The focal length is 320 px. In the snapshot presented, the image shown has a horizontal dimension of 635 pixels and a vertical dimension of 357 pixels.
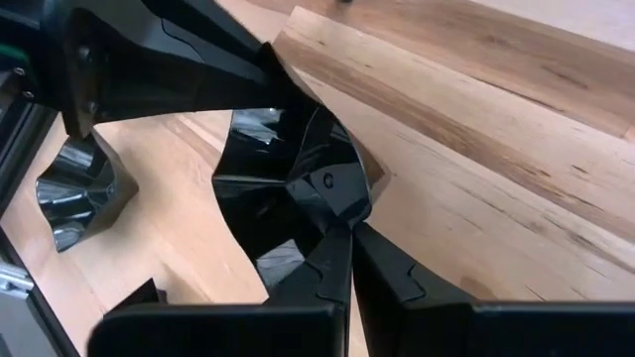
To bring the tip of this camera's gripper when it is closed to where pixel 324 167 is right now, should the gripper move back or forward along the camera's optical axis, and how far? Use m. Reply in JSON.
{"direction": "forward", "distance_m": 0.020}

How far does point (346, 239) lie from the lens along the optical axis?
8.9 cm

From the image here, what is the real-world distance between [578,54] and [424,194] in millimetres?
113

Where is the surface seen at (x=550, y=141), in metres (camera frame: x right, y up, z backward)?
(0.123, 0.020, -0.173)

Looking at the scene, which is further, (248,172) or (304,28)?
(304,28)

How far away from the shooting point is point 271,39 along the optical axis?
25.9 centimetres

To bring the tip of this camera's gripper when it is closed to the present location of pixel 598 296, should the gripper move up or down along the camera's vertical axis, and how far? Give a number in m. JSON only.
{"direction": "down", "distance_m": 0.039}

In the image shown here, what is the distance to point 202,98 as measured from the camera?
128 mm

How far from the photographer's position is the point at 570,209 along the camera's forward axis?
0.17 meters

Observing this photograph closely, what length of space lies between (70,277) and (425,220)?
334mm

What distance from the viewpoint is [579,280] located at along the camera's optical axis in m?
0.16

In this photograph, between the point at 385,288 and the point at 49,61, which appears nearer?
the point at 385,288

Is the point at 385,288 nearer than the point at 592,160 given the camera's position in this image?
Yes

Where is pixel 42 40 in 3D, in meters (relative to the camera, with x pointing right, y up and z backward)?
(-0.075, 0.037, -0.085)

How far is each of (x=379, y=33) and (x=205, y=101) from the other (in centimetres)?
14.5

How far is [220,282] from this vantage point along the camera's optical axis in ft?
0.79

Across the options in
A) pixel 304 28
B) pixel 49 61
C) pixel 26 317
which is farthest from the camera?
pixel 26 317

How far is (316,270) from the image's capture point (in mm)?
70

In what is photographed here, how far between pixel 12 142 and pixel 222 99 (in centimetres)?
38.1

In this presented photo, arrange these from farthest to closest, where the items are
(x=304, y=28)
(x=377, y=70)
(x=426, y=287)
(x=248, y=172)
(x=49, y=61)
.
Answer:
(x=304, y=28)
(x=377, y=70)
(x=248, y=172)
(x=49, y=61)
(x=426, y=287)

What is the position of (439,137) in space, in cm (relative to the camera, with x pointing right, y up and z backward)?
(7.1, 2.5, -19.7)

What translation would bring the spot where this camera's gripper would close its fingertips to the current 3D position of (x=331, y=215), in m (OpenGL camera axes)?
(-0.007, 0.004, -0.014)

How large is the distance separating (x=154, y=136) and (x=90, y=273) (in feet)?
0.47

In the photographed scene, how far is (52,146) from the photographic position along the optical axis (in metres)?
0.35

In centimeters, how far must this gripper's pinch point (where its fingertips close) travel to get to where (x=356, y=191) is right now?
1.8

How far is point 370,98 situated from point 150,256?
22.3cm

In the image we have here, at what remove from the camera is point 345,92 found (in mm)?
226
